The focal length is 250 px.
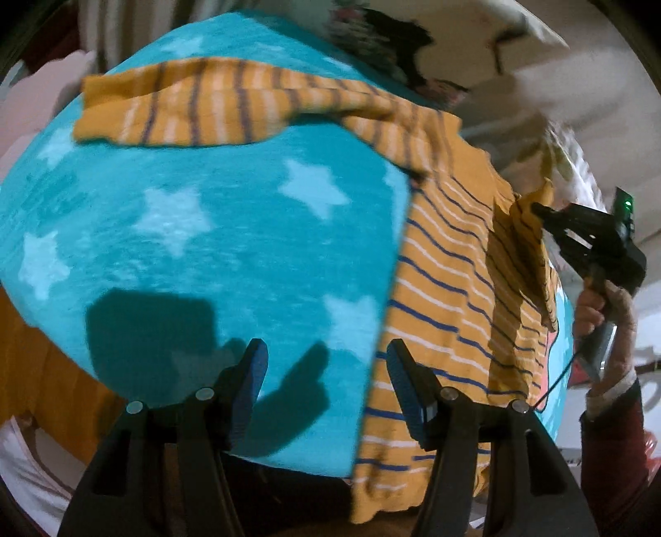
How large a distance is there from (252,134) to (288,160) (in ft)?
0.122

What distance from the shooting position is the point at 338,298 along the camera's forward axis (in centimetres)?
18.1

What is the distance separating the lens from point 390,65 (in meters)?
0.271

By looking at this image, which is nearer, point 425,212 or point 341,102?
point 341,102

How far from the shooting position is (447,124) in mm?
283

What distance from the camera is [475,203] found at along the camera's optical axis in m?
0.291

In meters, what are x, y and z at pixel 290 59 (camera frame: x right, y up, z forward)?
(-0.047, 0.268, 0.227)

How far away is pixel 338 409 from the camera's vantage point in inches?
6.30

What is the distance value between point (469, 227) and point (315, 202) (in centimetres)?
18.7

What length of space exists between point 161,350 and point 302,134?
20.5 centimetres

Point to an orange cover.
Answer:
[49, 371]

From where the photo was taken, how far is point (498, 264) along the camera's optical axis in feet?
0.932

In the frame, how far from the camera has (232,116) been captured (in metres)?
0.158

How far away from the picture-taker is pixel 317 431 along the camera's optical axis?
14.9 centimetres

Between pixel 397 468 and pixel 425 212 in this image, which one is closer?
pixel 397 468

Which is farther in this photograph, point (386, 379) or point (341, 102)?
point (341, 102)

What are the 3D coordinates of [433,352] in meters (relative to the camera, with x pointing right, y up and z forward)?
(0.087, -0.062, 0.191)

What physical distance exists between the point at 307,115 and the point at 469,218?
0.218m
